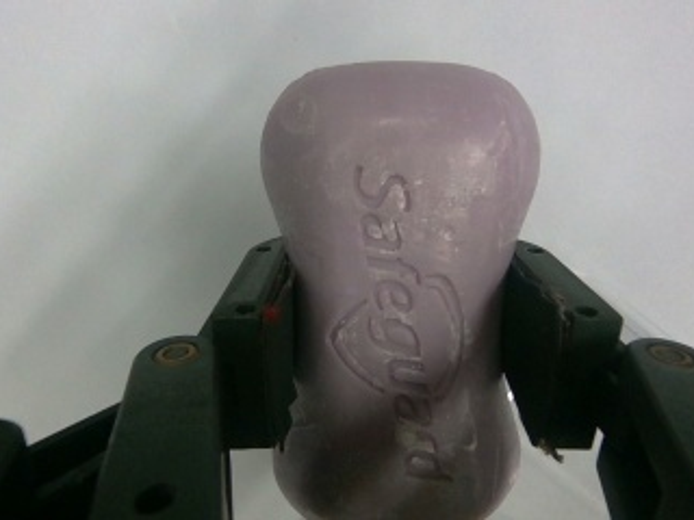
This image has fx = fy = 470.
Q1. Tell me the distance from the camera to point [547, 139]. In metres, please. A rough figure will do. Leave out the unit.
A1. 0.17

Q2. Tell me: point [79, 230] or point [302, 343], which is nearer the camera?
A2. point [302, 343]

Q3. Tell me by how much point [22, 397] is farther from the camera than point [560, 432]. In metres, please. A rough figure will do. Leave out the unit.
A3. 0.10

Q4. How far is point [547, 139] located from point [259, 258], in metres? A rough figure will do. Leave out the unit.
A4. 0.12

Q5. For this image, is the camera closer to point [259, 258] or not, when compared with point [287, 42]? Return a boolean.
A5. True

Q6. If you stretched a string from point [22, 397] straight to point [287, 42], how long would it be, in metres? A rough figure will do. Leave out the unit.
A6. 0.16

